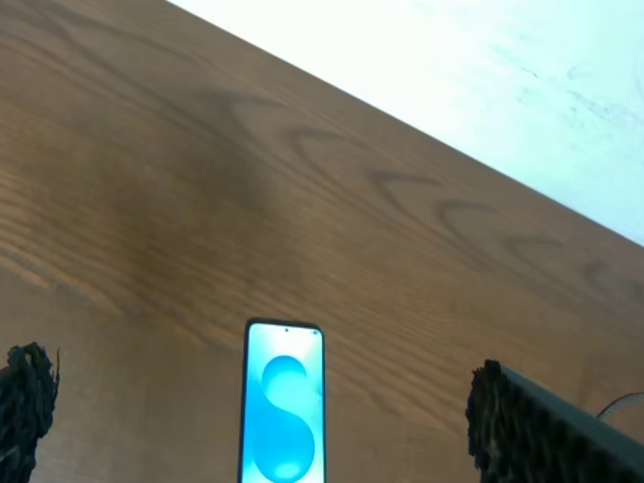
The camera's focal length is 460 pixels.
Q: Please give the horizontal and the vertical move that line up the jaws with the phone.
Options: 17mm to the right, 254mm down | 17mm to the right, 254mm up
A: 17mm to the right, 254mm down
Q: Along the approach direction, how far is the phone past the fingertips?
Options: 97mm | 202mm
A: 202mm
